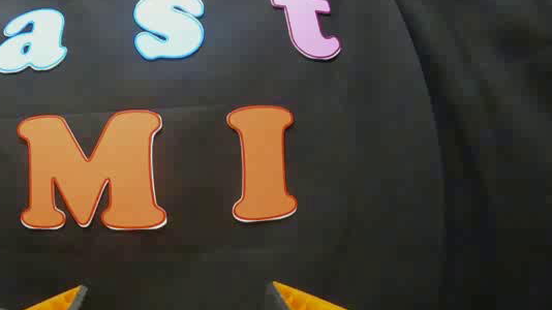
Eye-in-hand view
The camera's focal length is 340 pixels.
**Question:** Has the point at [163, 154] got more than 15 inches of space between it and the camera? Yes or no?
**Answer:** yes

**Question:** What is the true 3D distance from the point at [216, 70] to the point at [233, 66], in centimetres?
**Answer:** Estimated: 4.7 centimetres.

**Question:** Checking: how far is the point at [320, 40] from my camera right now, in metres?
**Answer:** About 0.958 metres from the camera.

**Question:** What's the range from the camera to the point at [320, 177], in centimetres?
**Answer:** The camera is 86.2 centimetres from the point at [320, 177].

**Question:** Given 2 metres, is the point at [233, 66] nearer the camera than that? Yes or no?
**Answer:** yes

